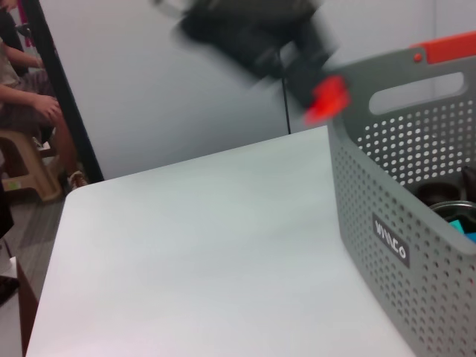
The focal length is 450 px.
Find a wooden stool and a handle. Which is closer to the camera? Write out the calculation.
Wooden stool: pixel (40, 178), depth ≈ 234.4 cm
Handle: pixel (460, 46), depth ≈ 48.2 cm
Comparison: 48.2 < 234.4
Closer to the camera: handle
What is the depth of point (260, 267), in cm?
51.2
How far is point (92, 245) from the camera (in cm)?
61.3
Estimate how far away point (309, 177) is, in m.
0.667
